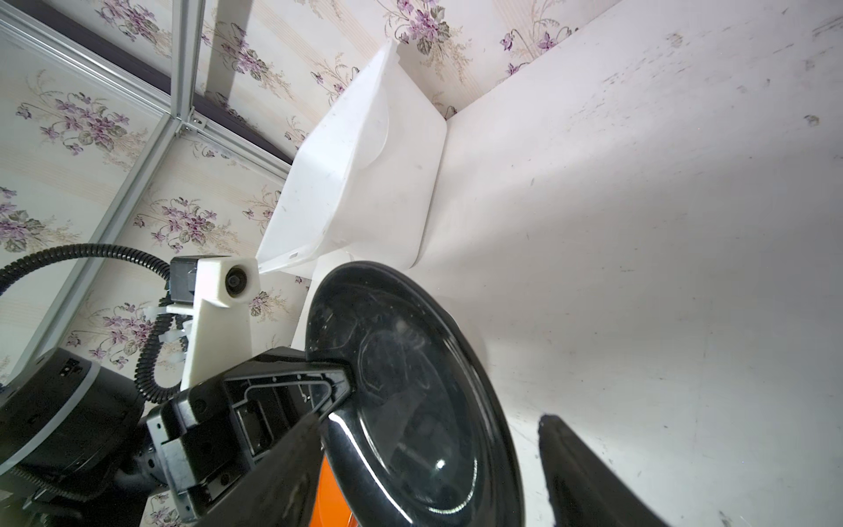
Depth-wise, along the approach, the black plate near x=411, y=401 lies in front of the fingers by 0.046 metres.
The arm's lateral step to align the jaws with the black plate near x=411, y=401 is 0.007 metres to the left.
